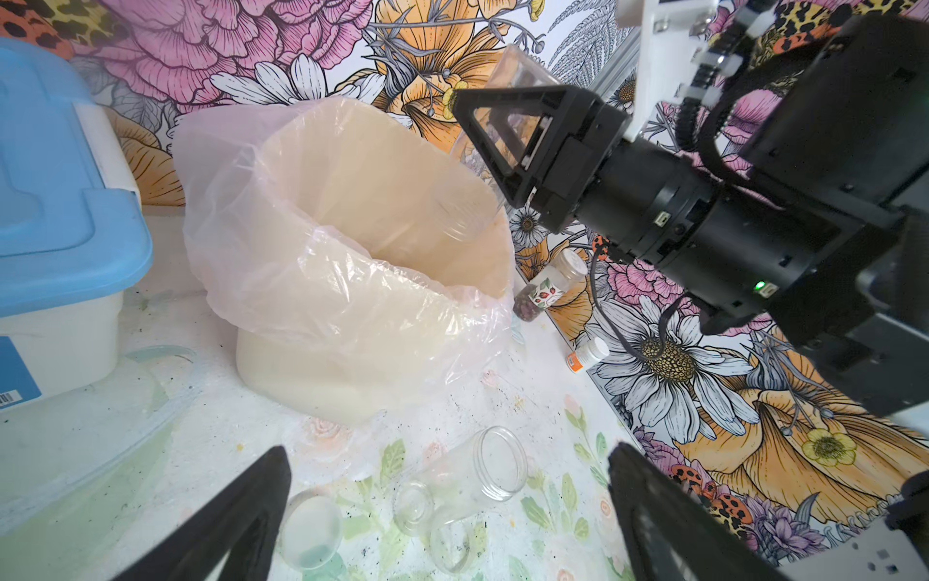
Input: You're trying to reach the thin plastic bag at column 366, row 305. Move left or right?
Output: left
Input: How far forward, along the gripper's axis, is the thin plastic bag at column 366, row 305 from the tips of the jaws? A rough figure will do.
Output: 0.12 meters
